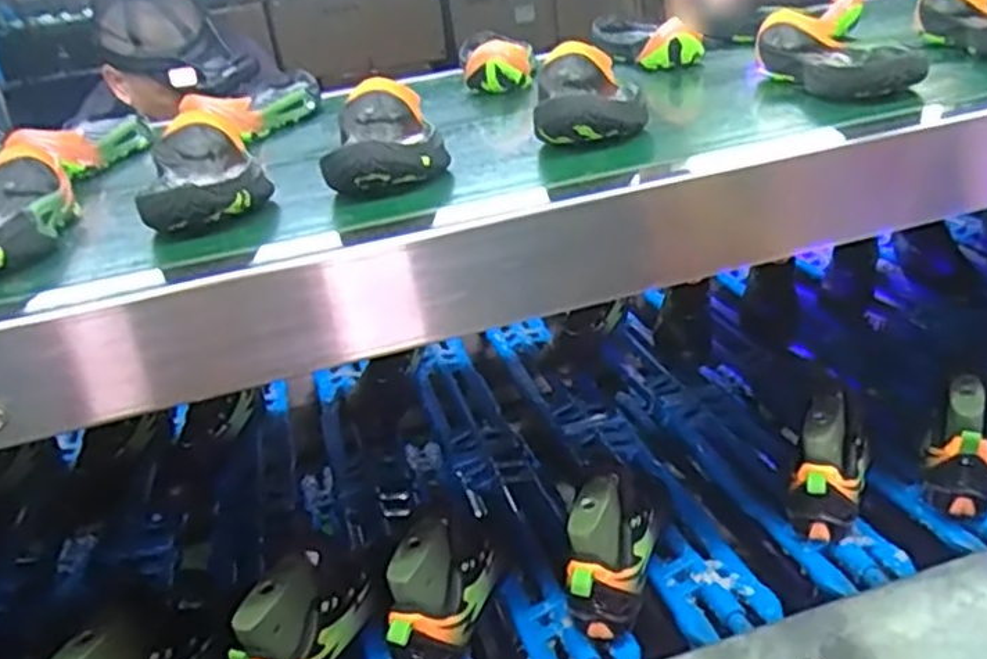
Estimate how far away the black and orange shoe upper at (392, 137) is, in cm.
69.9
